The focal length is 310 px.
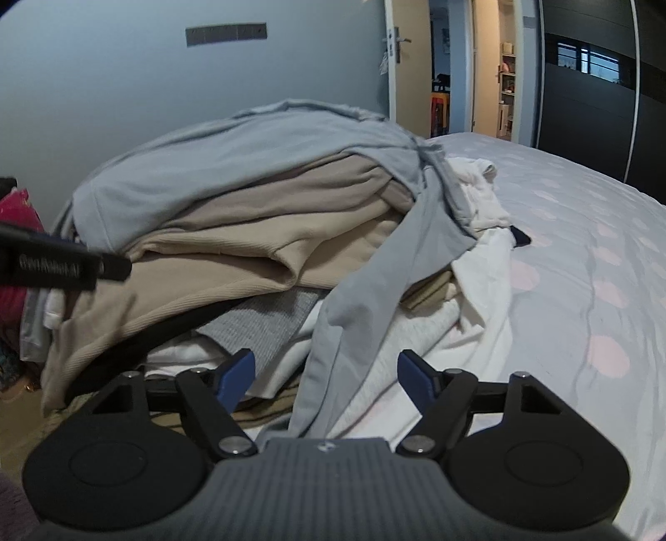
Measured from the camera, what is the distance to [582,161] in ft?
5.007

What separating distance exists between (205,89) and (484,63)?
10.139 ft

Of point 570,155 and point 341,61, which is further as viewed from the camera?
point 570,155

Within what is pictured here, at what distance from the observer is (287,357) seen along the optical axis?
9.07 inches

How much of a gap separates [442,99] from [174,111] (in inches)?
121.08

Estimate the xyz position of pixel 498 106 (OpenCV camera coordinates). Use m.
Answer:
(1.935, -1.993, 2.726)

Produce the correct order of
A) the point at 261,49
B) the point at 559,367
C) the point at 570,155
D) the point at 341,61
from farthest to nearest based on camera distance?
1. the point at 570,155
2. the point at 341,61
3. the point at 261,49
4. the point at 559,367

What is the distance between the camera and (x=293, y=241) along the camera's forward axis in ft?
0.725

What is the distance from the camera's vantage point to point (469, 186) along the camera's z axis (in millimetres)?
441

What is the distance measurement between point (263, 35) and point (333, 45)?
16.07 inches

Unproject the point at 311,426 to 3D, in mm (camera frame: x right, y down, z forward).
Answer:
(-12, 103, 207)

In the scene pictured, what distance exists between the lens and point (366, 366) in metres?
0.242

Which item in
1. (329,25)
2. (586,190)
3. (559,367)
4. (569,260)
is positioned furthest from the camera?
(329,25)

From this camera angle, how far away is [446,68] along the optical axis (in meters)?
2.831

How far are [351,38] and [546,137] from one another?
60.12 inches

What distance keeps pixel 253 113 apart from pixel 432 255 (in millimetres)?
287

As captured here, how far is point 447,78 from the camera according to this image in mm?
2857

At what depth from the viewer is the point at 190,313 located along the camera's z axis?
203mm

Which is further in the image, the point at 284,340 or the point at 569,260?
the point at 569,260

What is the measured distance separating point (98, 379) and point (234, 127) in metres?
0.301

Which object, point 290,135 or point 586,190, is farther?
point 586,190

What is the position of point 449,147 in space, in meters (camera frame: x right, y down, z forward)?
(0.455, -0.503, 1.024)

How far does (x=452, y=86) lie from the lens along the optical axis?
2694 millimetres
